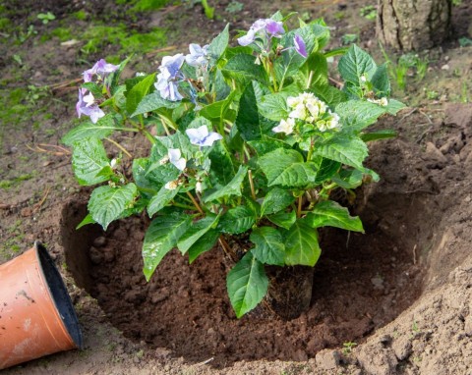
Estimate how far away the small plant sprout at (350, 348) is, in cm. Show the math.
Opposite edges: (342, 344), (357, 344)
Real size ~ 5.4 cm
Size in pixels = 357 - 342 = 15 px
Focal length ~ 720 px
Depth = focal length * real size / size in pixels = 720 * 5.4 / 15 = 259.2 cm
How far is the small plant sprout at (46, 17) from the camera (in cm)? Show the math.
Opposite edges: (36, 17), (55, 17)
Real size ~ 12.5 cm
Size in pixels = 55 - 36 = 19 px
Depth = focal length * real size / size in pixels = 720 * 12.5 / 19 = 473.7 cm
